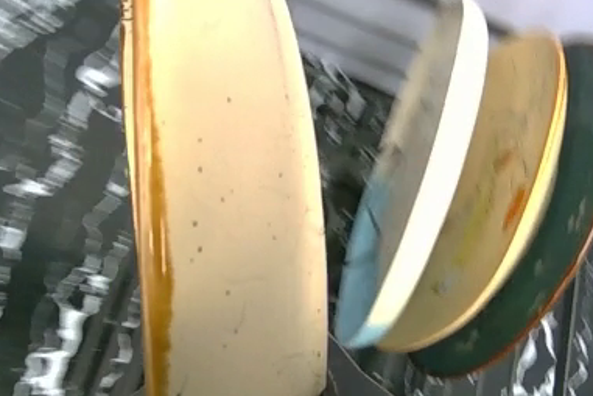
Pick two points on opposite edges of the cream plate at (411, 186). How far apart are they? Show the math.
Physical span ≈ 18.3 cm
Edges: (355, 346), (475, 3)
Span in the image = sqrt((475 - 355)^2 + (346 - 3)^2) = 363 px
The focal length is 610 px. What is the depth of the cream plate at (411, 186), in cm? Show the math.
Distance from the camera = focal length * physical span / span in the image = 610 * 18.3 / 363 = 30.8 cm
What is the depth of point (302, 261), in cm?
9.5
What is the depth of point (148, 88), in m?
0.072
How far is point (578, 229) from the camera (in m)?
0.272
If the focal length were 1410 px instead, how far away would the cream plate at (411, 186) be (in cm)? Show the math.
Distance from the camera = focal length * physical span / span in the image = 1410 * 18.3 / 363 = 71.1 cm
